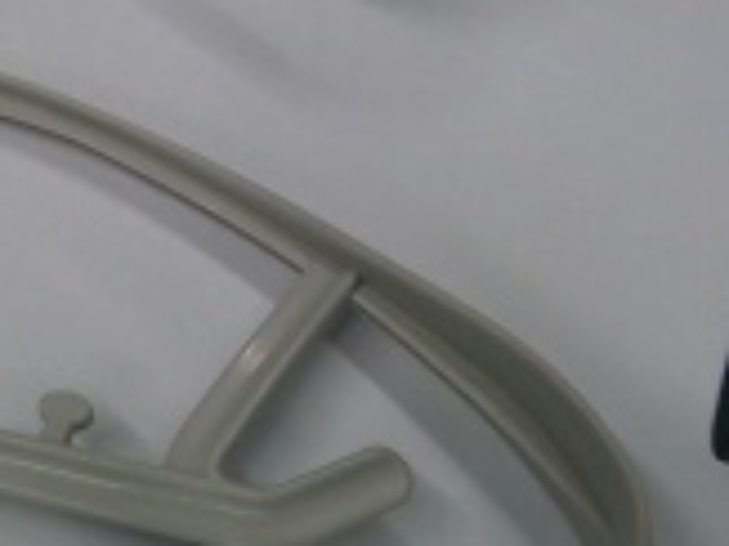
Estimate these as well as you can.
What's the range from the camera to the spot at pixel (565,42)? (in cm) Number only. 24.7
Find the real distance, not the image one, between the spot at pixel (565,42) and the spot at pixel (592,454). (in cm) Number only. 10.8
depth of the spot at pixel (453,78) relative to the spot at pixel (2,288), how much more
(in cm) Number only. 4.1
